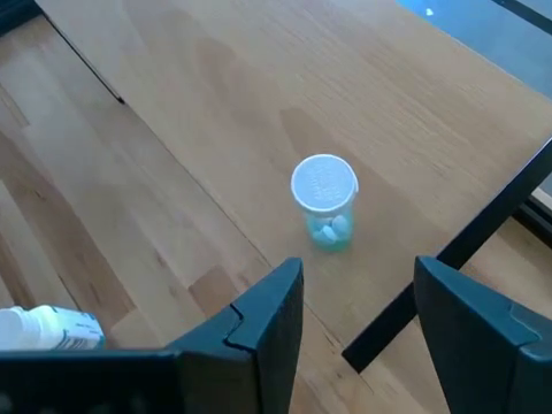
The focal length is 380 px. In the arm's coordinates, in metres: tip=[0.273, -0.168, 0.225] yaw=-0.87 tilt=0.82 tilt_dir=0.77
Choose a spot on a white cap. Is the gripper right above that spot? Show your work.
White cap: pixel (323, 177)
Where the gripper would land: (363, 321)
Gap right in the image ≈ -0.014 m
Gap up in the image ≈ 0.047 m
Image right, in the arm's axes = (cos(yaw), sin(yaw)) = (cos(-0.87), sin(-0.87)) = (0.645, -0.764)
Image up, in the arm's axes = (-sin(yaw), cos(yaw)) = (0.764, 0.645)
Move = gap right · image right + gap up · image up = -0.014 · (0.645, -0.764) + 0.047 · (0.764, 0.645) = (0.027, 0.041) m
Target = tip + move = (0.273, -0.168) + (0.027, 0.041) = (0.300, -0.127) m
Length of the move = √(0.027² + 0.041²) = 0.049 m
Lined up (within 0.02 m)? 0.049 ≥ 0.02, so no
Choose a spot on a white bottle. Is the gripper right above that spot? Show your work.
White bottle: pixel (47, 327)
Where the gripper would land: (363, 321)
Gap right in the image ≈ -0.236 m
Gap up in the image ≈ 0.011 m
Image right, in the arm's axes = (cos(yaw), sin(yaw)) = (cos(-0.87), sin(-0.87)) = (0.645, -0.764)
Image up, in the arm's axes = (-sin(yaw), cos(yaw)) = (0.764, 0.645)
Move = gap right · image right + gap up · image up = -0.236 · (0.645, -0.764) + 0.011 · (0.764, 0.645) = (-0.144, 0.187) m
Target = tip + move = (0.273, -0.168) + (-0.144, 0.187) = (0.129, 0.019) m
Length of the move = √((-0.144)² + 0.187²) = 0.236 m
Lined up (within 0.02 m)? 0.236 ≥ 0.02, so no
